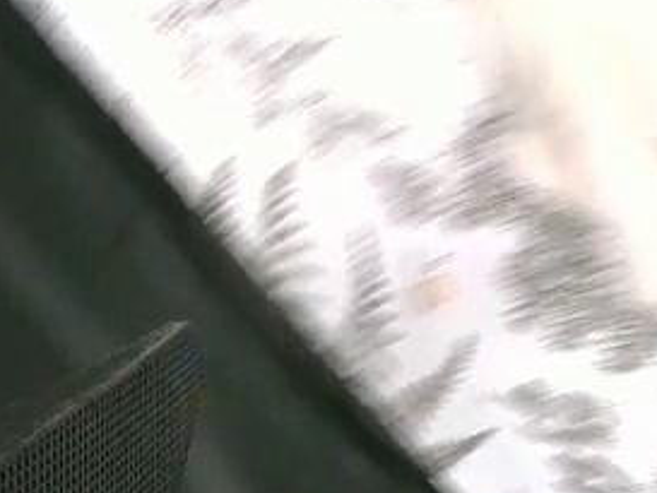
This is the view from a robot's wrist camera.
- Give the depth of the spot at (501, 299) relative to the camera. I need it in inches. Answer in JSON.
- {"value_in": 10.1}
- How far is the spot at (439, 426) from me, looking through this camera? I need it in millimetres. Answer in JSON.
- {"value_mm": 274}
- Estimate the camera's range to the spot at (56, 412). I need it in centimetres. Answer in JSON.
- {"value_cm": 11.1}
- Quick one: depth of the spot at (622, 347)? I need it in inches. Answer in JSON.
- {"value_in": 9.6}
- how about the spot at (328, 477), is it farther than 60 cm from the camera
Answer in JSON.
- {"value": false}
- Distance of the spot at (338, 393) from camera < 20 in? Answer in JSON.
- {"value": true}
